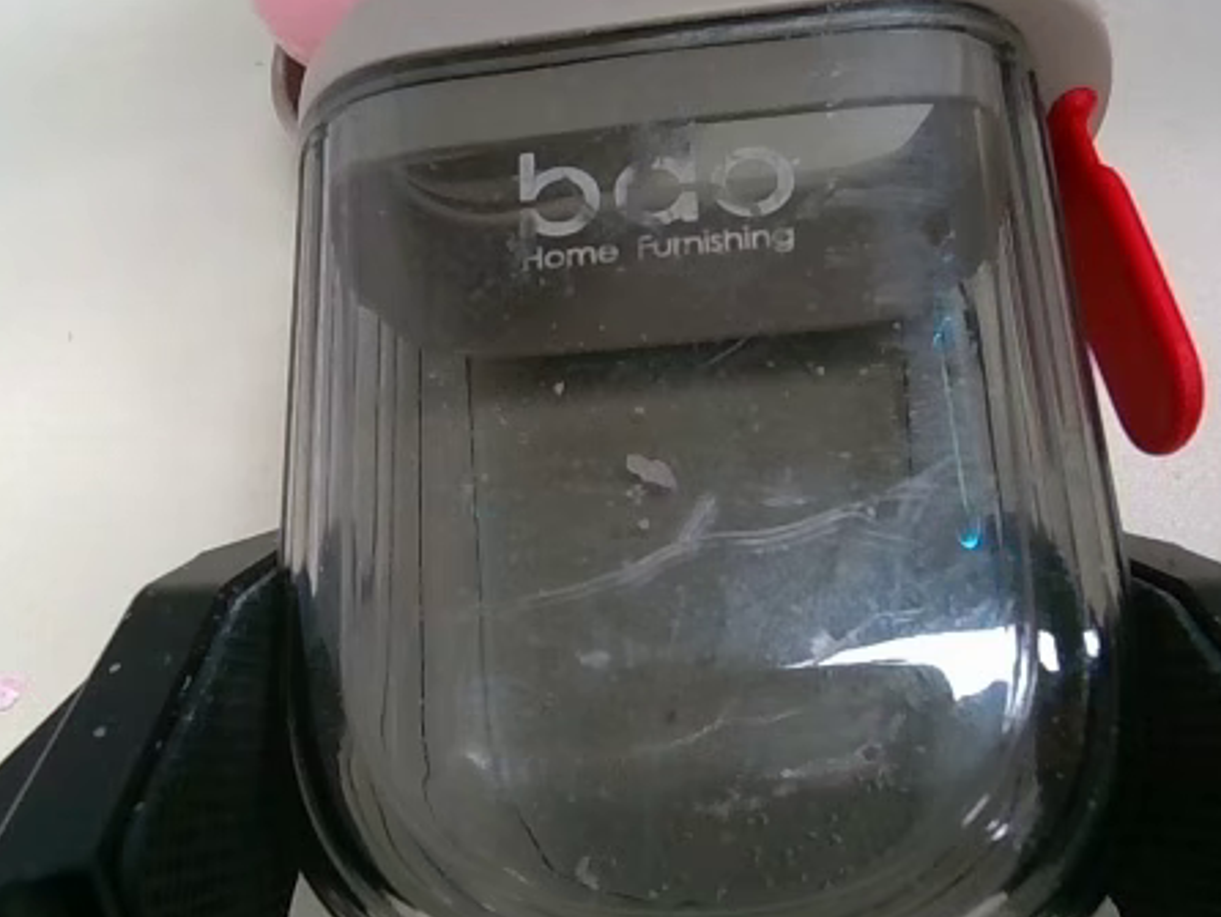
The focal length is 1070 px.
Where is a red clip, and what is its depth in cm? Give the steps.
Location: (1123, 291)
Opposite edges: (1049, 117), (1182, 444)
Size in pixels = sqrt((1182 - 1049)^2 + (444 - 117)^2) = 353 px
Physical size: about 3.1 cm
Depth = focal length * physical size / size in pixels = 1070 * 3.1 / 353 = 9.4 cm
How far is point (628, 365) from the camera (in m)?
0.088
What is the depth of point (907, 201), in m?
0.085
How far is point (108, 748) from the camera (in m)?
0.063
